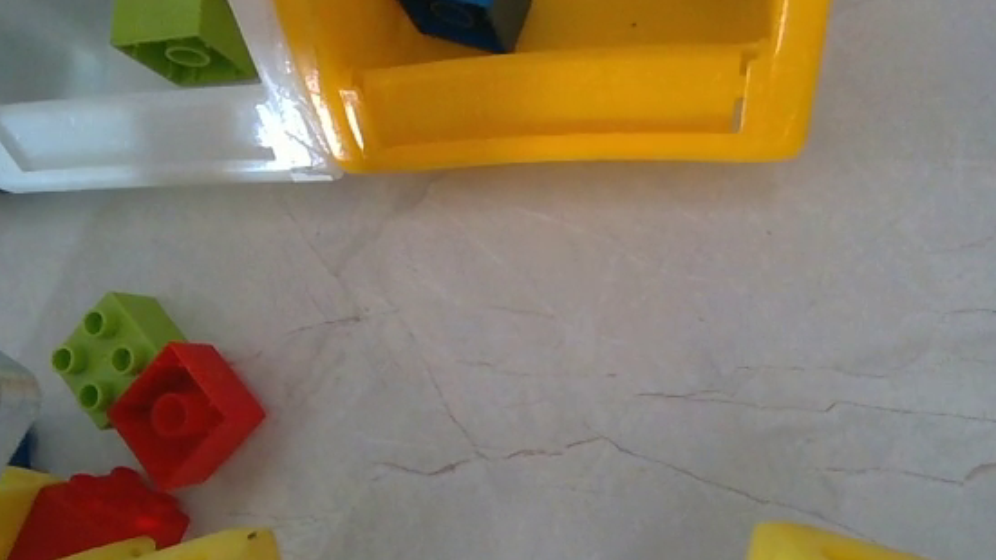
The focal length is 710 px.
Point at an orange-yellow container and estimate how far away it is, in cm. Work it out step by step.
Location: (675, 49)
Opposite edges: (279, 15), (826, 15)
Span in pixels = 826 - 279 = 547 px
True span: about 11.9 cm
Distance = focal length * true span / span in pixels = 710 * 11.9 / 547 = 15.4 cm
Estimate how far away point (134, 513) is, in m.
0.208
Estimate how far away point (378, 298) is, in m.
0.220
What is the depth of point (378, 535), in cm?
21.2
